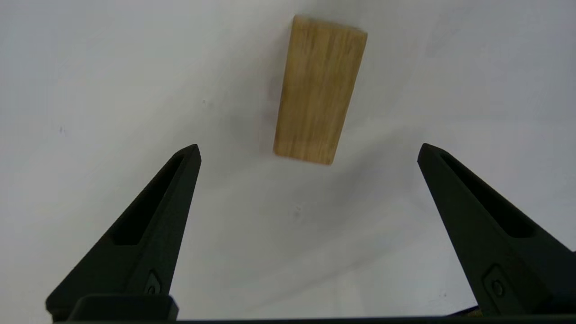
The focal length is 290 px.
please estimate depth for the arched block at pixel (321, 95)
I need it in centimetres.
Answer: Approximately 12.2 centimetres.
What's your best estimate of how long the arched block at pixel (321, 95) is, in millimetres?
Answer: Approximately 60 millimetres.
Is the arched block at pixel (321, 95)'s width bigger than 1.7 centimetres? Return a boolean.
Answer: True
